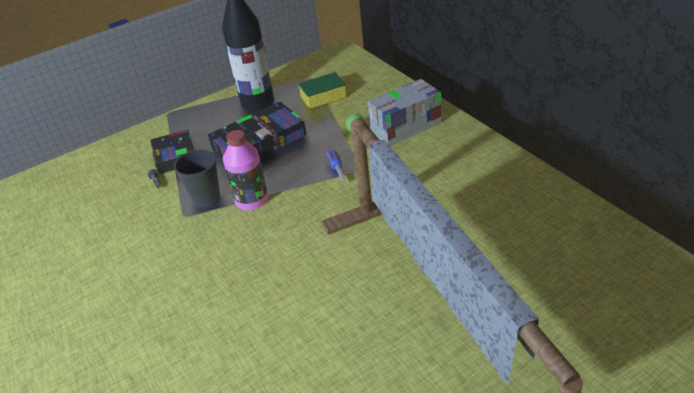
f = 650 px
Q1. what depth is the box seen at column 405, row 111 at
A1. ~4.1ft.

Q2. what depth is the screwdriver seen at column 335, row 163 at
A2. ~4.0ft.

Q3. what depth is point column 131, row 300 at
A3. ~3.4ft.

